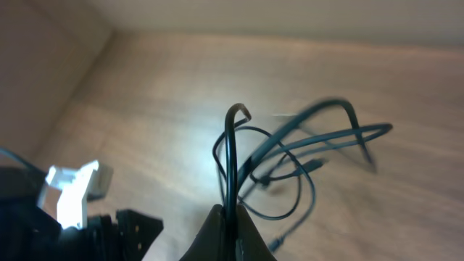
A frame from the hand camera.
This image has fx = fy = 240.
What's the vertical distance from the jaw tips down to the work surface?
approx. 11.8 inches
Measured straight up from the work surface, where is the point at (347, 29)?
approx. 0.9 inches
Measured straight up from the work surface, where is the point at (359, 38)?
approx. 0.0 inches
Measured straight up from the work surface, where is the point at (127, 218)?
approx. 6.7 inches
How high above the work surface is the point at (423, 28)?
approx. 1.2 inches
